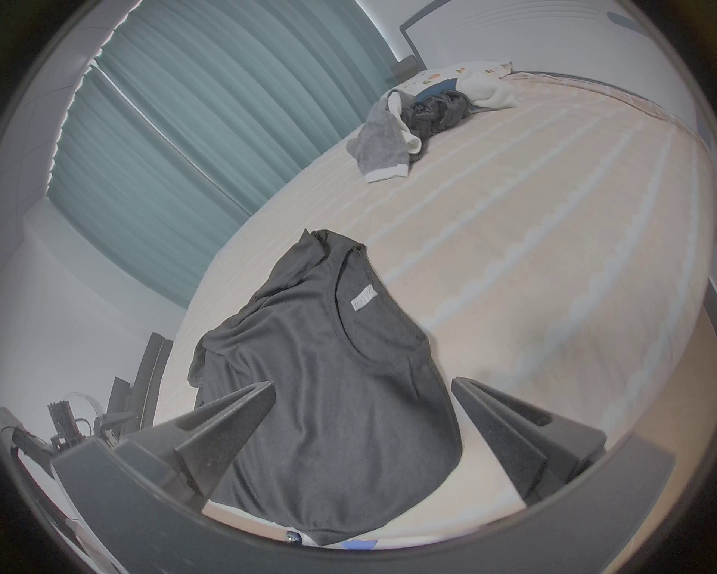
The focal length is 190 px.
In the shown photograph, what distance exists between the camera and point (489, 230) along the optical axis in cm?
17.6

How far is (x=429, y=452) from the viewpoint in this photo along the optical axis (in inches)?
4.16

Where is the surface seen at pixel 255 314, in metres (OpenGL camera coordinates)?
(-0.188, -0.050, -0.328)

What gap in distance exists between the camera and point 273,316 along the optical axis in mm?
292

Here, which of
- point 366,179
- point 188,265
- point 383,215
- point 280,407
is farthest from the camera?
point 188,265

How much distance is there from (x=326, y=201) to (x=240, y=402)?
489 mm

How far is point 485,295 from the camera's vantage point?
148 millimetres

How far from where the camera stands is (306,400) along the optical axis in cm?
18.5

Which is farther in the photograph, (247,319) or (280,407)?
(247,319)

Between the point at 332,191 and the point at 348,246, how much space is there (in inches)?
11.67

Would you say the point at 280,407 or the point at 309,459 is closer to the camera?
the point at 309,459

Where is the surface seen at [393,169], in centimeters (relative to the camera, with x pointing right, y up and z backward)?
(6.9, 22.6, -33.4)

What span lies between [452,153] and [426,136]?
13.5 centimetres

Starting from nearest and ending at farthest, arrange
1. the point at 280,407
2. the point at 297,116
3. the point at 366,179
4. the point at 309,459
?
the point at 309,459 → the point at 280,407 → the point at 366,179 → the point at 297,116

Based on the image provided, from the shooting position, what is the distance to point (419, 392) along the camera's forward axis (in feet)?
0.44

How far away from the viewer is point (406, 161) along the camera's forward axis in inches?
12.58

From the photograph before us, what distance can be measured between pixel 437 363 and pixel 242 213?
184.2cm

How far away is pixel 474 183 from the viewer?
0.729ft

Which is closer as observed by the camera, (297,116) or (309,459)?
(309,459)

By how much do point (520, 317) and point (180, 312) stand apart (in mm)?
3061

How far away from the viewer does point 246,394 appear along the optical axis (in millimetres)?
71

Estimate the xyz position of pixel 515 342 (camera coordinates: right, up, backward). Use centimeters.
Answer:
(11.7, -4.1, -11.6)

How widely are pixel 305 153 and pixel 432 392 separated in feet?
5.51
